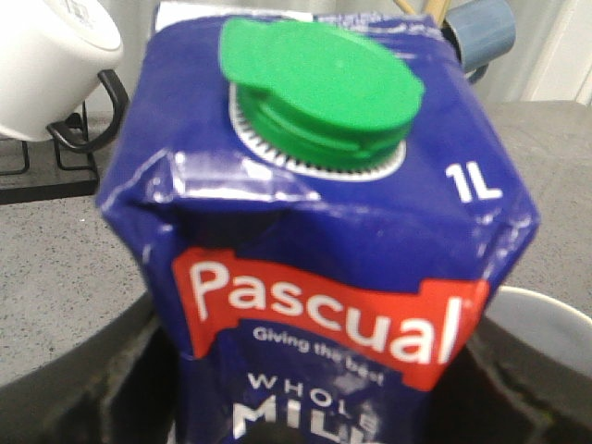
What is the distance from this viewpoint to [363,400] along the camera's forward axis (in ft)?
0.260

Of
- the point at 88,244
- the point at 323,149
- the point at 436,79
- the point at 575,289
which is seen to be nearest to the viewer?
the point at 323,149

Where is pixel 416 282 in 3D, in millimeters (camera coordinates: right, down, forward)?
(17, 11, 63)

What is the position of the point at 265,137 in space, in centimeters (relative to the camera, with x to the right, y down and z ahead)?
(-0.4, -0.9, 6.4)

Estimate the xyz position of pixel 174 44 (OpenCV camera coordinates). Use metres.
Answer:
(-0.023, -0.029, 0.084)

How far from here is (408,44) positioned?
0.290 ft

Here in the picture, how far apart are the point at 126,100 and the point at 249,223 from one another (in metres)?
0.285

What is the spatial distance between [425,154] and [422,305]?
0.022 m

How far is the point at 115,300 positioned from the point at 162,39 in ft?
0.776

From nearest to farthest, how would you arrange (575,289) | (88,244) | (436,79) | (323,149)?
(323,149), (436,79), (88,244), (575,289)

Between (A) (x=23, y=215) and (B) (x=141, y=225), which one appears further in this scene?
(A) (x=23, y=215)

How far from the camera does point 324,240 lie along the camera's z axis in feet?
0.200

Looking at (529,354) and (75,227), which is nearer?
(529,354)

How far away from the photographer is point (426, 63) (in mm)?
84

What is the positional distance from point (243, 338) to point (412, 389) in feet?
0.097

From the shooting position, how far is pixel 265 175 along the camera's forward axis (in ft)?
0.199

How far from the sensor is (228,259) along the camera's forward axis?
6.5cm

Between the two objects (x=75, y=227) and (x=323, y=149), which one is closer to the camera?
(x=323, y=149)

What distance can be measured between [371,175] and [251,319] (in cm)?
3.0

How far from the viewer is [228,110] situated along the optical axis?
0.069 metres

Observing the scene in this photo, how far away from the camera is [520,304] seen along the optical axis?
203 millimetres

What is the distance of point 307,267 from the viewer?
6.4cm

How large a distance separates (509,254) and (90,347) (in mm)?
69
